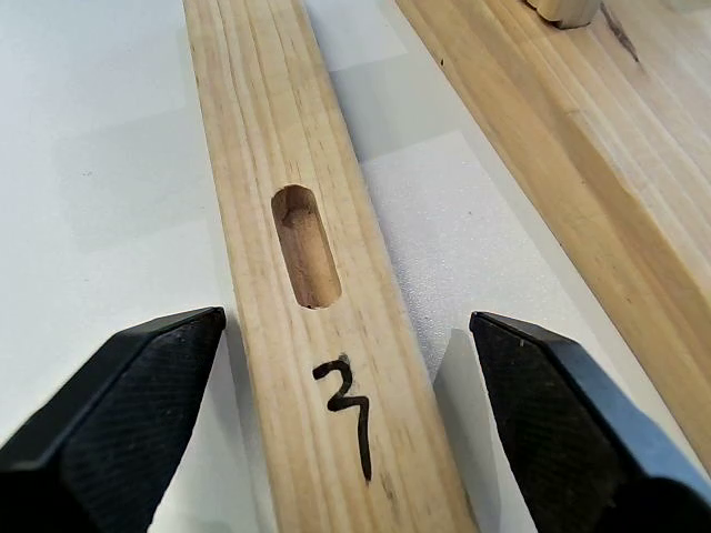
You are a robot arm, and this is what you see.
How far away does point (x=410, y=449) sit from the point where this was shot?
7.5 cm

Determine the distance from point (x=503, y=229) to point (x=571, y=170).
3.3 cm

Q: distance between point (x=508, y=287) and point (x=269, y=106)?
10.2 cm

